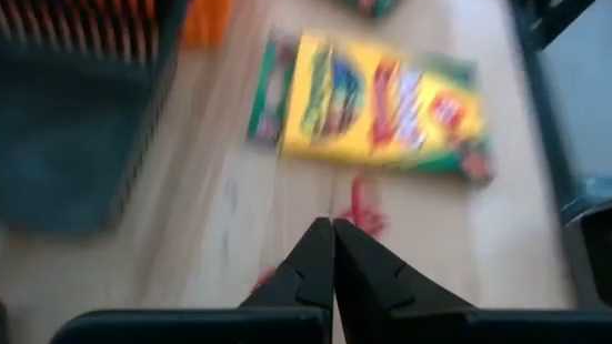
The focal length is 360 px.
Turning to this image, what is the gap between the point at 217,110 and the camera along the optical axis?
169 millimetres

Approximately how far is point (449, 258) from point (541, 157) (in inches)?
3.41

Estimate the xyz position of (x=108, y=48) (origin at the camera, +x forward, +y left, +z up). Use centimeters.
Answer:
(16.7, 9.4, 5.9)

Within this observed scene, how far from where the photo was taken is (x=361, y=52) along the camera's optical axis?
0.626 feet

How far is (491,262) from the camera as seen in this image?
0.159m

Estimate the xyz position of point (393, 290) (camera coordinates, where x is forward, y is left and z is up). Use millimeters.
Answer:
(65, -16, -21)

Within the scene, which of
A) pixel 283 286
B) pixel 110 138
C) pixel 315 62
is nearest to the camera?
pixel 283 286

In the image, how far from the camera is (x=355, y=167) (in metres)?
0.169

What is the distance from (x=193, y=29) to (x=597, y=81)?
192.3 centimetres

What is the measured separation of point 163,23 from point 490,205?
172mm

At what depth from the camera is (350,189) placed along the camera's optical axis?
0.163m

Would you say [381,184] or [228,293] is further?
[381,184]

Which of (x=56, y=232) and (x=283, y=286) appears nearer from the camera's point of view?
(x=283, y=286)

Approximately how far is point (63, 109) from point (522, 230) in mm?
216

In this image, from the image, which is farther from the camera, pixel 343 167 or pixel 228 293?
pixel 343 167

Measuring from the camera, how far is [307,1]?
8.57 inches

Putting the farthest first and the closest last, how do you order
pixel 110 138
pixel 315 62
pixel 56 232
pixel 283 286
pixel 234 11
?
pixel 234 11 → pixel 315 62 → pixel 110 138 → pixel 56 232 → pixel 283 286

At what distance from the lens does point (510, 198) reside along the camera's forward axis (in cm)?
17.7

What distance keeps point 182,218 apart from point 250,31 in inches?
4.43

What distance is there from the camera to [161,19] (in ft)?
0.504

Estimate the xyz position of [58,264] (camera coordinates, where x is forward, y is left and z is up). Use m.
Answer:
(0.126, 0.089, -0.033)

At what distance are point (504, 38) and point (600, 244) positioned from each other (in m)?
0.146

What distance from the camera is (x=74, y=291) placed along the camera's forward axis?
0.124 metres
